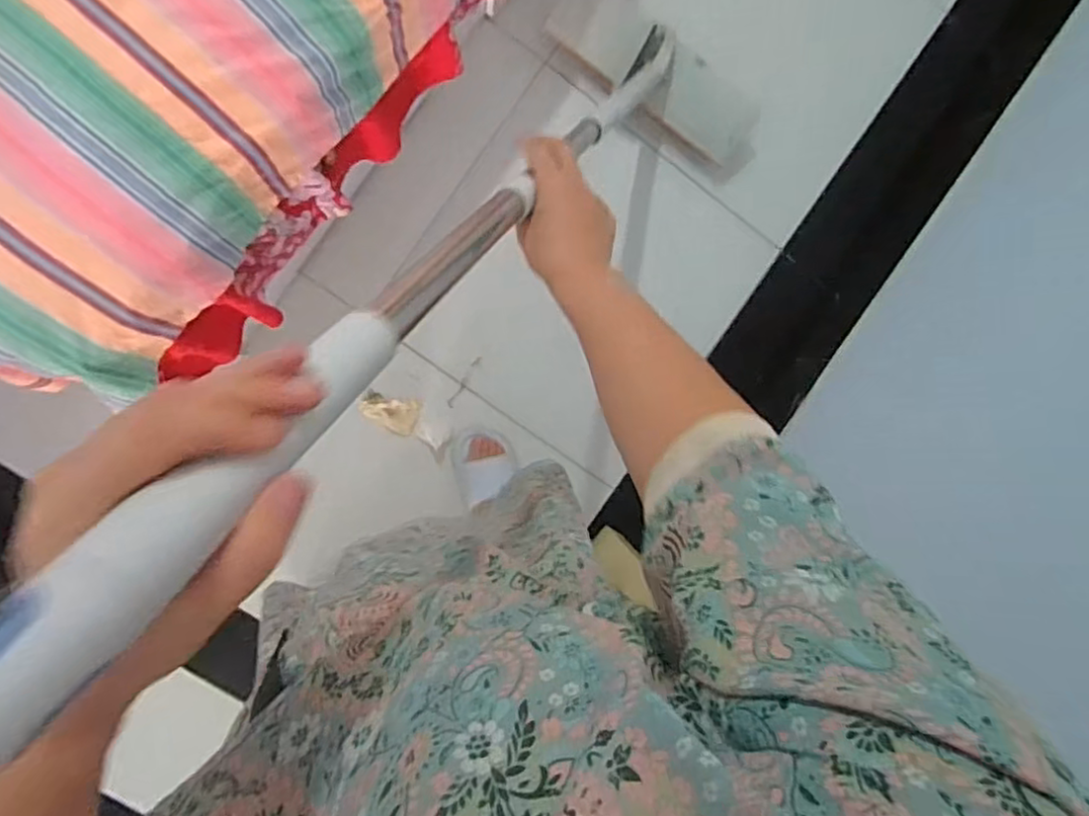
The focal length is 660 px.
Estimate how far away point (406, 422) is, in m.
1.273
